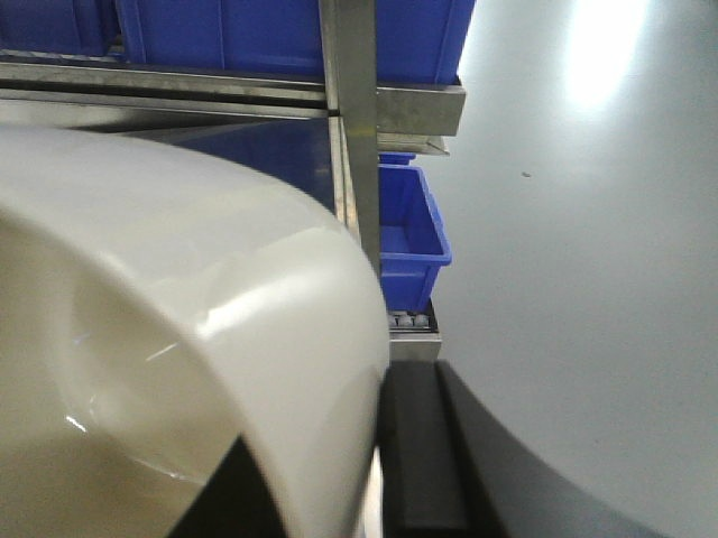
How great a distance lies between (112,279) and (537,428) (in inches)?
51.13

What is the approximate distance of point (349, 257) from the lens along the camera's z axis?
112mm

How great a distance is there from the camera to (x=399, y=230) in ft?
4.916

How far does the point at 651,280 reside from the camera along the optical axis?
5.071 ft

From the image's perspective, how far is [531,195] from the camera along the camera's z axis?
1.918m

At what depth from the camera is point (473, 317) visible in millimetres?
1468

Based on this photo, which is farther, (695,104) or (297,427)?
(695,104)

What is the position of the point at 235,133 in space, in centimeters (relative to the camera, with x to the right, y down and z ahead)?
(-15.0, -14.4, 67.4)

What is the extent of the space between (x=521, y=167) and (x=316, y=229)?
2078 millimetres

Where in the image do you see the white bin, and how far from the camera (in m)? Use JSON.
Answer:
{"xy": [169, 281], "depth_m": 0.073}

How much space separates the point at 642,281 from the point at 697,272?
0.695 ft

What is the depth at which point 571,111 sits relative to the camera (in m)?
2.593

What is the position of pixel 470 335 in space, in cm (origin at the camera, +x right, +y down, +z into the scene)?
(28.6, 21.4, 142.3)

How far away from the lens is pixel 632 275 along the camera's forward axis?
1.558 m

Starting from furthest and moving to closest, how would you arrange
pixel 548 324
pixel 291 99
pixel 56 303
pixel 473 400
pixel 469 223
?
pixel 469 223 → pixel 548 324 → pixel 291 99 → pixel 56 303 → pixel 473 400

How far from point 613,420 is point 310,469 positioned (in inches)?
51.79

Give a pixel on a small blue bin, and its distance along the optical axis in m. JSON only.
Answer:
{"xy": [410, 224], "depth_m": 1.407}

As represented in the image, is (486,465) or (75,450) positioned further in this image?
(75,450)

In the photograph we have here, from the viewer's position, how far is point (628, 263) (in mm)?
1593
